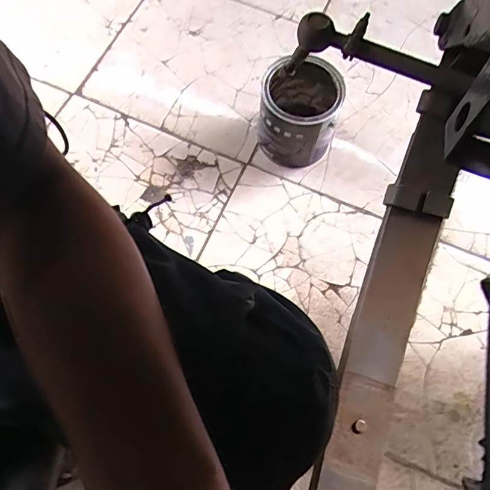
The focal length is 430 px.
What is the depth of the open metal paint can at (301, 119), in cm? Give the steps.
Endpoints: (290, 55), (290, 168)
Actual span ≈ 21.3 cm
Apparent span = 168 − 55 = 113 px
Depth = focal length × actual span / apparent span = 430 × 21.3 / 113 = 81.1 cm
